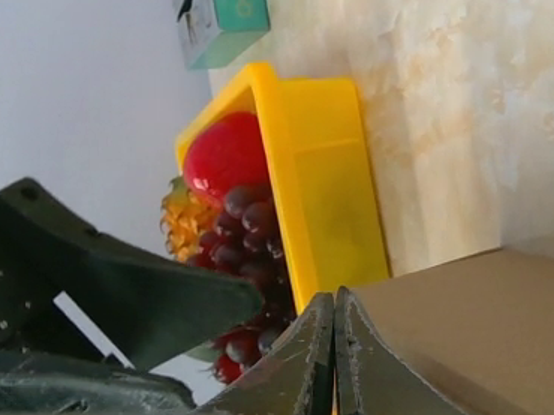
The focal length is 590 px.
Locate the yellow tray with one point. Write 'N/A' for anything that's not in the picture. (x=324, y=197)
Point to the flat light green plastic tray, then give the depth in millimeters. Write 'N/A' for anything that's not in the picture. N/A
